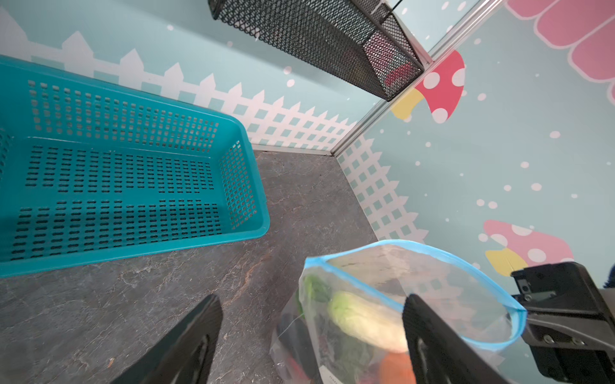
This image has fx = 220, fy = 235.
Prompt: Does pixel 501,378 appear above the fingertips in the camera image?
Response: No

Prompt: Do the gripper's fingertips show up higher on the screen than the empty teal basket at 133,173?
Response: No

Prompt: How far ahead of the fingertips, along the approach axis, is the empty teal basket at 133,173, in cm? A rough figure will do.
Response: Approximately 30 cm

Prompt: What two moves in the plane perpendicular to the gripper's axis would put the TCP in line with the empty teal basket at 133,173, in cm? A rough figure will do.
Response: Left: 32 cm, down: 7 cm

